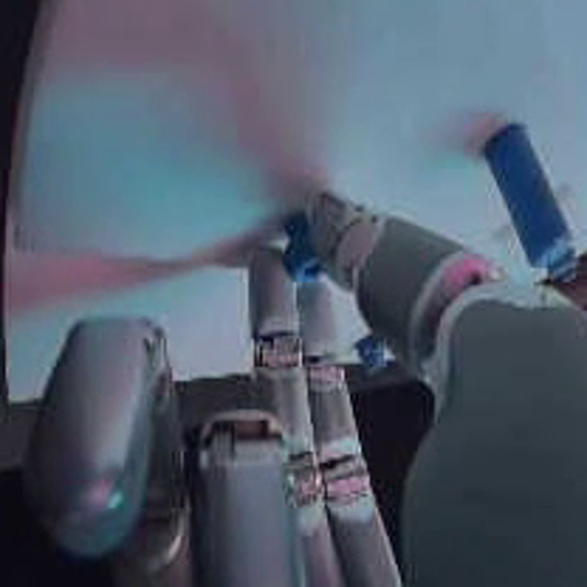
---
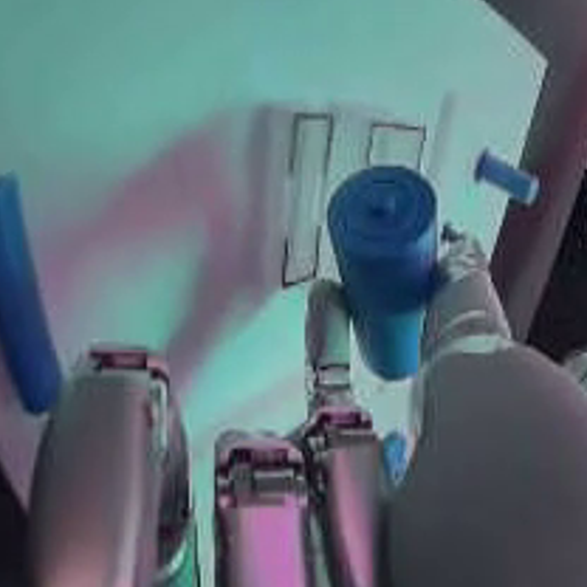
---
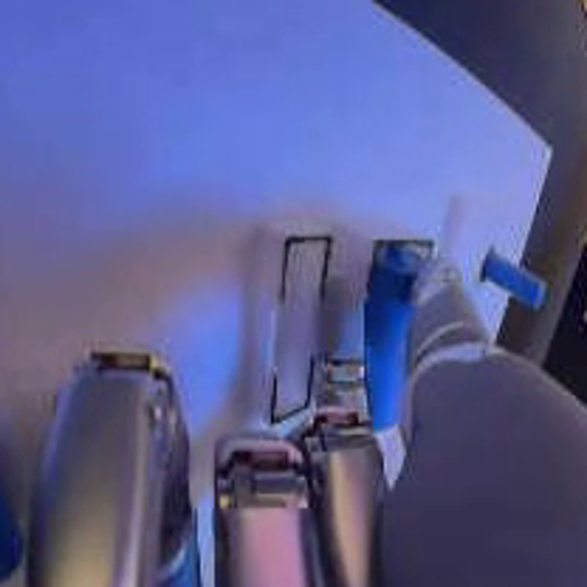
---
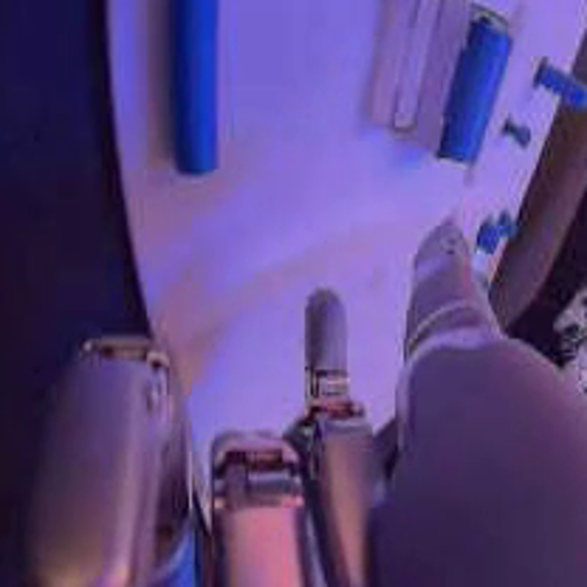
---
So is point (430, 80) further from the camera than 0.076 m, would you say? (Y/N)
Y.
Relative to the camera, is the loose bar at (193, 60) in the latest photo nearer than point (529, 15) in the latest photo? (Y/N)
Y.
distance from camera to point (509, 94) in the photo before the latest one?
0.20 m.
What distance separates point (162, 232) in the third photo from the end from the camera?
0.13 m.
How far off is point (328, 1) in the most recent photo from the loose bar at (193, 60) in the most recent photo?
0.06 m.
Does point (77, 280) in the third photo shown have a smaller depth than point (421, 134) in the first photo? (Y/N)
Y.
